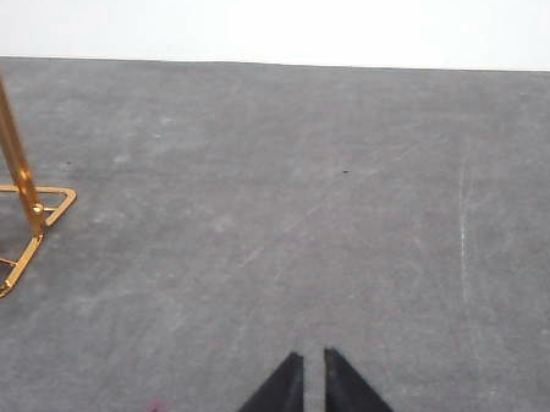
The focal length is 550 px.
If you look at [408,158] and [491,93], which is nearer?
[408,158]

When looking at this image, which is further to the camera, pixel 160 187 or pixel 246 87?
pixel 246 87

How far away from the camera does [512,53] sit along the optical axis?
655 millimetres

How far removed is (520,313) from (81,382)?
0.232 m

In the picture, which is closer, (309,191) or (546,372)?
(546,372)

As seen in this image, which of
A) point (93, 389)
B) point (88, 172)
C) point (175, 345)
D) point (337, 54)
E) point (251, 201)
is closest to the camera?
point (93, 389)

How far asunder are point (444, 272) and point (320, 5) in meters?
0.423

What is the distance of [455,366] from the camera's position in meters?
0.266

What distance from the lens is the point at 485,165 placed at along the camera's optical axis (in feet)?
1.494

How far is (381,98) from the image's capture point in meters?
0.594

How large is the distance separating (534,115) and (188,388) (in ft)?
1.501

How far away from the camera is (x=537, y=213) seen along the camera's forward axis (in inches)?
15.35

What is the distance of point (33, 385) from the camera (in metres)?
0.263

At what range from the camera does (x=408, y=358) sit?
0.271 meters

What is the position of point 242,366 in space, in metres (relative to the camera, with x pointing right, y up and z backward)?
(-0.016, -0.079, -0.270)

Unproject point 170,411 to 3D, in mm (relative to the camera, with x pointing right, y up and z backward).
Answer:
(-47, -92, -248)

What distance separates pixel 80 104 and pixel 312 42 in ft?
0.905

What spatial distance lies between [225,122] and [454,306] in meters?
0.306

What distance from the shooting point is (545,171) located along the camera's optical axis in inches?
17.55

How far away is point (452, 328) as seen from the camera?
28.9cm

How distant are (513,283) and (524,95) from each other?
0.354m

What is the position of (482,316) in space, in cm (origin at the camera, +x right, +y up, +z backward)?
(11.5, -6.1, -29.7)

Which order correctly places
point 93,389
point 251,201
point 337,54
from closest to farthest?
1. point 93,389
2. point 251,201
3. point 337,54
